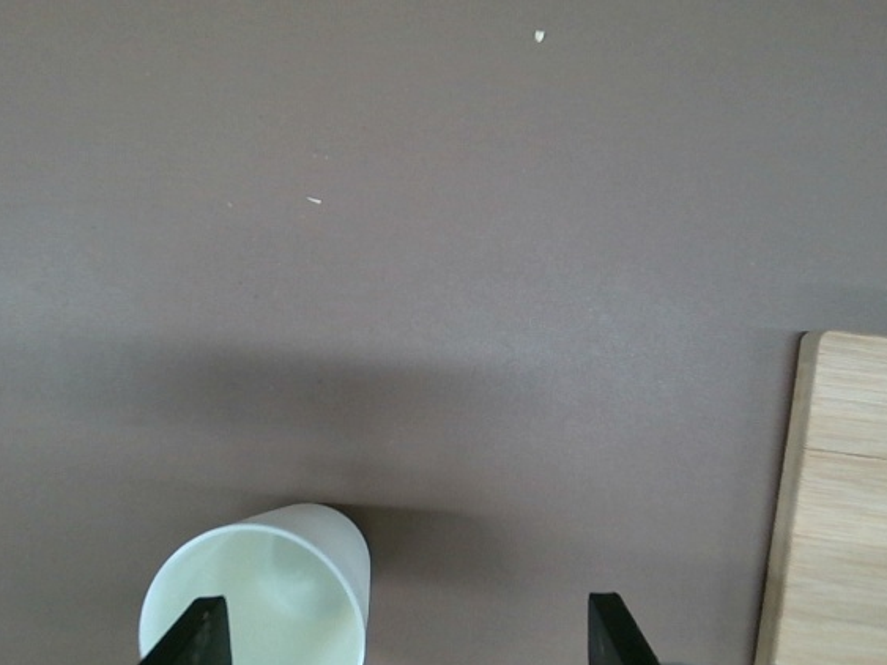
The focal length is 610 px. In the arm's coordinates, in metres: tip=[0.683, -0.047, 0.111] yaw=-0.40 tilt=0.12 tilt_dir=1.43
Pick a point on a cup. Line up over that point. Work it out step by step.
Cup: at (292, 566)
Where the gripper would land: (429, 511)
Gap right in the image ≈ -0.063 m
Gap up in the image ≈ -0.025 m
Image right, in the arm's axes = (cos(yaw), sin(yaw)) = (cos(-0.40), sin(-0.40)) = (0.921, -0.389)
Image up, in the arm's axes = (-sin(yaw), cos(yaw)) = (0.389, 0.921)
Move = gap right × image right + gap up × image up = -0.063 × (0.921, -0.389) + (-0.025) × (0.389, 0.921) = (-0.068, 0.001) m
Target = tip + move = (0.683, -0.047) + (-0.068, 0.001) = (0.615, -0.046) m
Distance to move = √((-0.068)² + 0.001²) = 0.068 m
Lined up already (within 0.02 m)? 0.068 ≥ 0.02, so no
